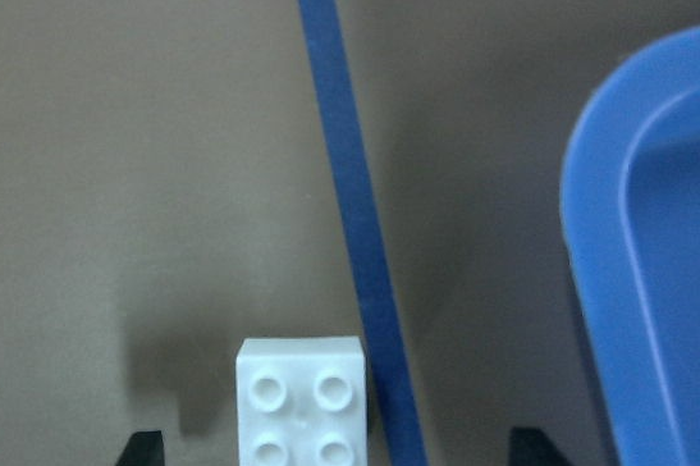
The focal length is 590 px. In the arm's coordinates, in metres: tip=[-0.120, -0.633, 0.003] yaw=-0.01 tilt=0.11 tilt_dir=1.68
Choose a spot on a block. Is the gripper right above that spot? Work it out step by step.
Block: at (300, 387)
Spot straight below the gripper: (339, 439)
Error right in the picture ≈ -0.010 m
Error up in the picture ≈ 0.017 m
Picture right, in the arm's axes = (cos(yaw), sin(yaw)) = (cos(-0.01), sin(-0.01)) = (1.000, -0.010)
Picture up, in the arm's axes = (-sin(yaw), cos(yaw)) = (0.010, 1.000)
Move = error right * picture right + error up * picture up = -0.010 * (1.000, -0.010) + 0.017 * (0.010, 1.000) = (-0.010, 0.017) m
New position = tip + move = (-0.120, -0.633) + (-0.010, 0.017) = (-0.130, -0.616) m
Distance to move = sqrt((-0.010)^2 + 0.017^2) = 0.01972 m
Lined up (within 0.02 m)? 0.01972 < 0.02, so yes
